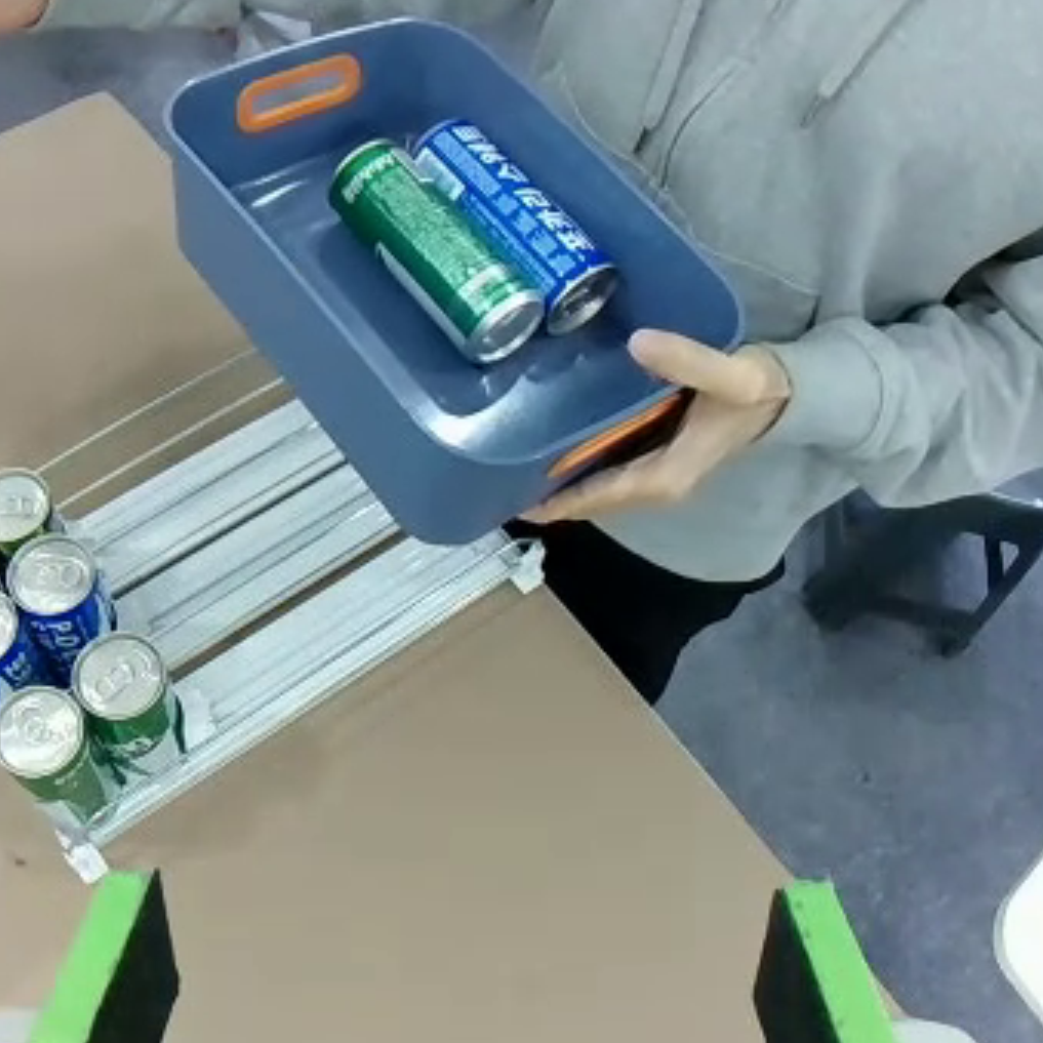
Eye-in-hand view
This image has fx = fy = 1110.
- the green can at [487, 309] width across: 49 millimeters
- distance from the green can at [487, 309] to the blue bin at [358, 376]: 89 millimeters
- estimated depth of the blue bin at [358, 376]: 493 millimeters
